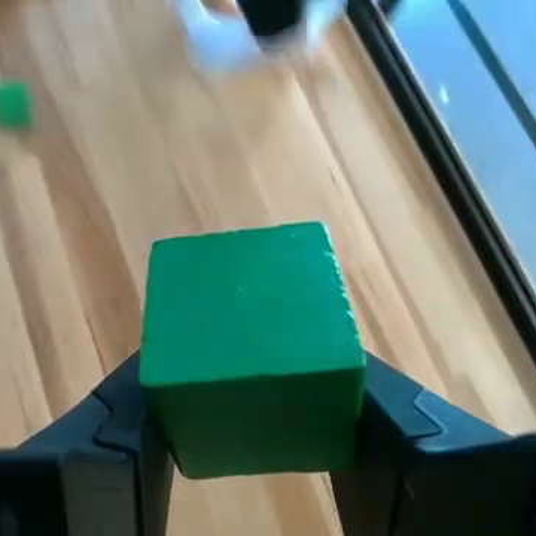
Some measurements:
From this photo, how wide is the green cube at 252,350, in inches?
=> 1.2in
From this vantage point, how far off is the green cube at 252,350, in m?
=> 0.067m
